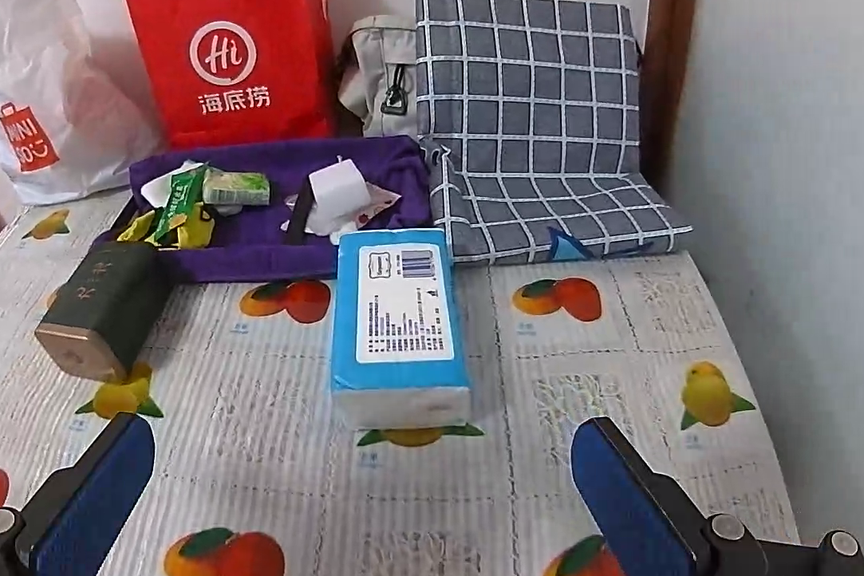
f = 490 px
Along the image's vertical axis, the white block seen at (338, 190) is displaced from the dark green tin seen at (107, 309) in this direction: up.
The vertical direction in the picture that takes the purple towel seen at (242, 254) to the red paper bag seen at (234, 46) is up.
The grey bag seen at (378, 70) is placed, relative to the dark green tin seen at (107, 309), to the right in this shot.
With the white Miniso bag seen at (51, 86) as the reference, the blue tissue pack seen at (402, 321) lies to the right in the picture.
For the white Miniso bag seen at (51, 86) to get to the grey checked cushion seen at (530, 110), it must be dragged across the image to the right.
